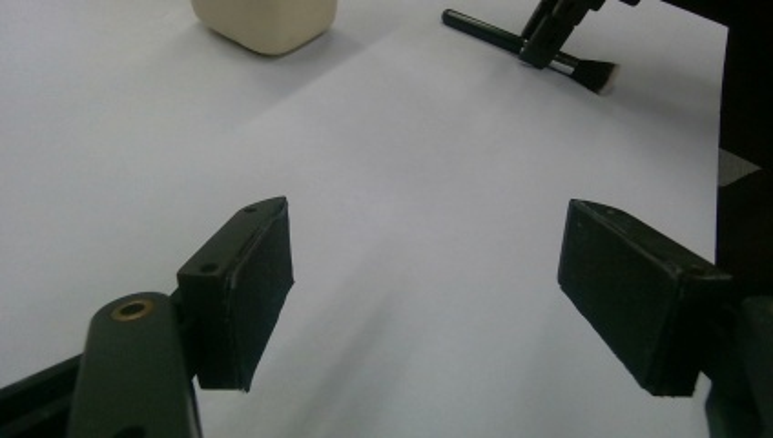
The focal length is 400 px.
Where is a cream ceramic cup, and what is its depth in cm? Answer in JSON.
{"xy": [272, 26], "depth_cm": 24.3}
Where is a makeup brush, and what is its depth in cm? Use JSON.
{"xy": [595, 73], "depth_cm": 30.2}
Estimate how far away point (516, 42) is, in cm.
31.8
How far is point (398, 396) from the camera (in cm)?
15.0
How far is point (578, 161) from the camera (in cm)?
25.4
